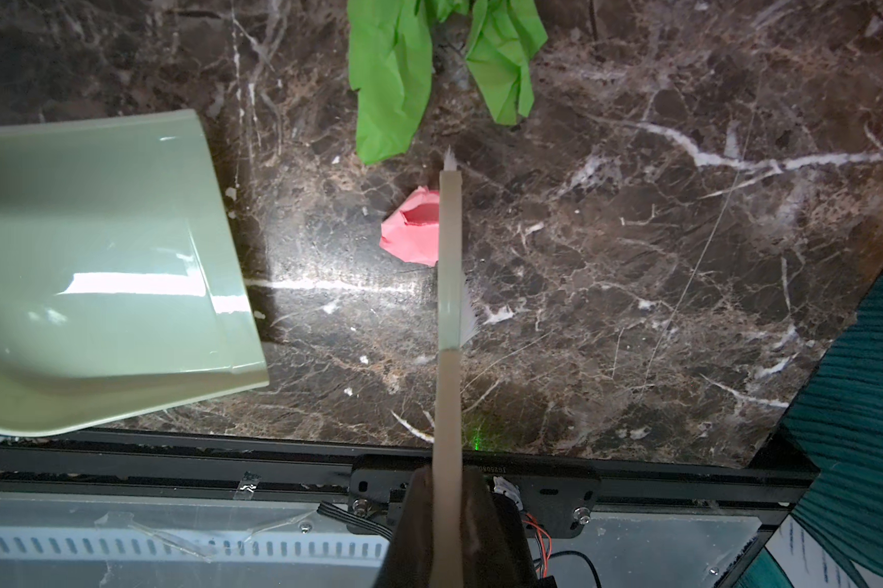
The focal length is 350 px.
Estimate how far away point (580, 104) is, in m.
0.17
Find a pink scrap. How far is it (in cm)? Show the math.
Location: (412, 232)
Edge pixels: (408, 261), (414, 190)
Apparent size = √((414 - 408)² + (261 - 190)²) = 71 px
Actual size ≈ 3.6 cm
Distance from the camera = focal length × actual size / apparent size = 350 × 3.6 / 71 = 17.7 cm
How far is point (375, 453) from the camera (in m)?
0.26
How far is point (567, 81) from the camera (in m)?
0.17
